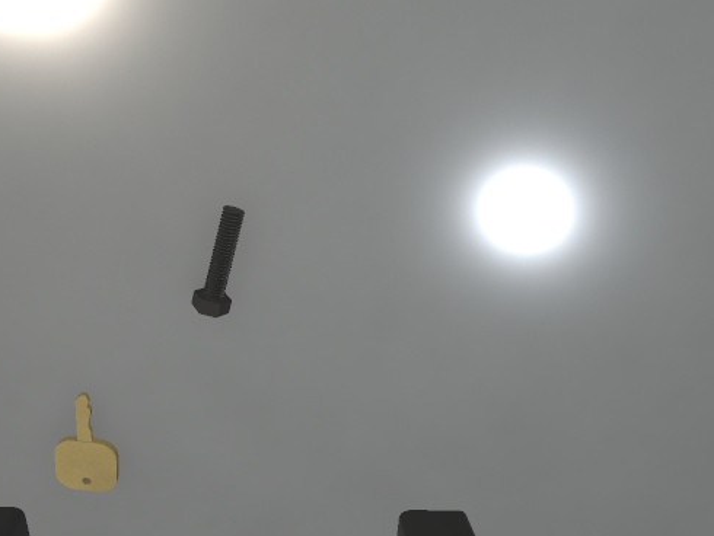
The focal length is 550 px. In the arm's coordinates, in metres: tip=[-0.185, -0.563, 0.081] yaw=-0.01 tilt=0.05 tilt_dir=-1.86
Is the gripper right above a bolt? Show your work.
Bolt: at (219, 267)
Spot straight below the gripper: (260, 257)
Error right in the picture ≈ -0.014 m
Error up in the picture ≈ -0.001 m
Picture right, in the arm's axes = (cos(yaw), sin(yaw)) = (cos(-0.01), sin(-0.01)) = (1.000, -0.010)
Picture up, in the arm's axes = (-sin(yaw), cos(yaw)) = (0.010, 1.000)
Move = error right · picture right + error up · picture up = -0.014 · (1.000, -0.010) + (-0.001) · (0.010, 1.000) = (-0.014, -0.001) m
Goal = tip + move = (-0.185, -0.563) + (-0.014, -0.001) = (-0.199, -0.564) m
Length of the move = √((-0.014)² + (-0.001)²) = 0.014 m
Lined up (within 0.02 m)? 0.014 < 0.02, so yes
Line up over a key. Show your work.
Key: at (86, 455)
Spot straight below the gripper: (260, 257)
Error right in the picture ≈ -0.076 m
Error up in the picture ≈ -0.090 m
Picture right, in the arm's axes = (cos(yaw), sin(yaw)) = (cos(-0.01), sin(-0.01)) = (1.000, -0.010)
Picture up, in the arm's axes = (-sin(yaw), cos(yaw)) = (0.010, 1.000)
Move = error right · picture right + error up · picture up = -0.076 · (1.000, -0.010) + (-0.090) · (0.010, 1.000) = (-0.077, -0.089) m
Goal = tip + move = (-0.185, -0.563) + (-0.077, -0.089) = (-0.262, -0.652) m
Length of the move = √((-0.077)² + (-0.089)²) = 0.118 m
Lined up before moving (within 0.02 m)? 0.118 ≥ 0.02, so no
